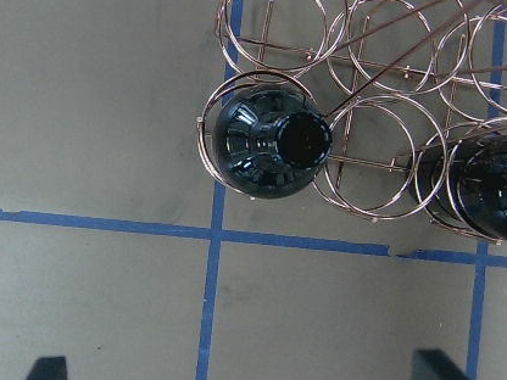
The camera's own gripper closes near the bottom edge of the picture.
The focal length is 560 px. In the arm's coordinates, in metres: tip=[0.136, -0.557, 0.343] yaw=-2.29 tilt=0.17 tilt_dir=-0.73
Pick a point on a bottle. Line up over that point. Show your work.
Bottle: at (271, 133)
Going straight down, the gripper lands at: (209, 254)
Error right in the picture ≈ 0.023 m
Error up in the picture ≈ 0.076 m
Picture right, in the arm's axes = (cos(yaw), sin(yaw)) = (cos(-2.29), sin(-2.29)) = (-0.659, -0.752)
Picture up, in the arm's axes = (-sin(yaw), cos(yaw)) = (0.752, -0.659)
Move = error right × picture right + error up × picture up = 0.023 × (-0.659, -0.752) + 0.076 × (0.752, -0.659) = (0.042, -0.067) m
New position = tip + move = (0.136, -0.557) + (0.042, -0.067) = (0.178, -0.624) m
Distance to move = √(0.042² + (-0.067)²) = 0.079 m
Already lined up (within 0.02 m)? 0.079 ≥ 0.02, so no
